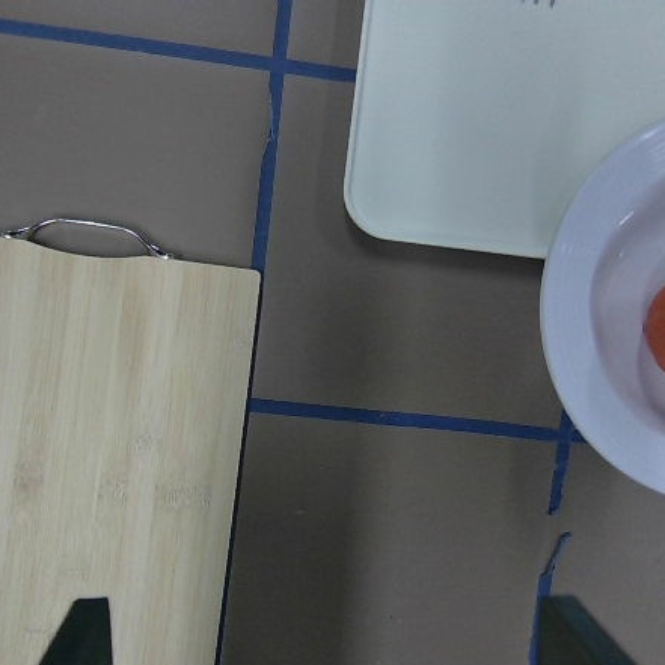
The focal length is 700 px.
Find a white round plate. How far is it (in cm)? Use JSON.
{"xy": [656, 211], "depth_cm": 40.1}
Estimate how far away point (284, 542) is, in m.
0.51
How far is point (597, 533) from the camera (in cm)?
52.4
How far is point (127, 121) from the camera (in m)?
0.48
